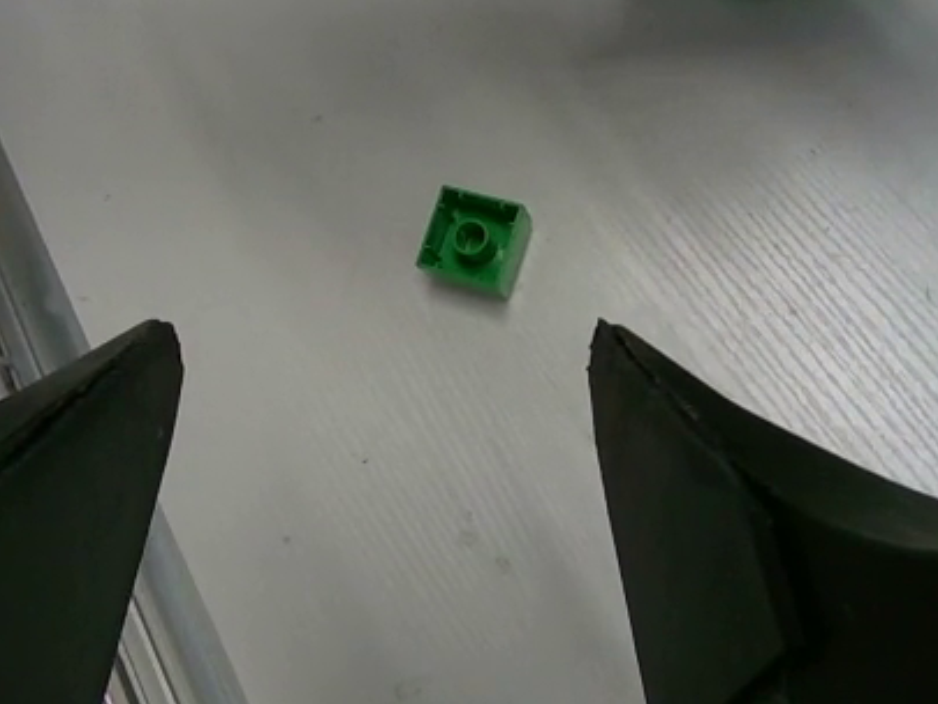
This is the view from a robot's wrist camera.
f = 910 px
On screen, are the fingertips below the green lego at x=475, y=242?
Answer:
Yes.
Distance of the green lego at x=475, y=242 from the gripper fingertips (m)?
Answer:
From the fingertips, the distance to the green lego at x=475, y=242 comes to 0.19 meters.
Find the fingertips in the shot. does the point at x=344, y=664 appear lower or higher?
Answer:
In the shot, the point at x=344, y=664 appears lower than the fingertips.
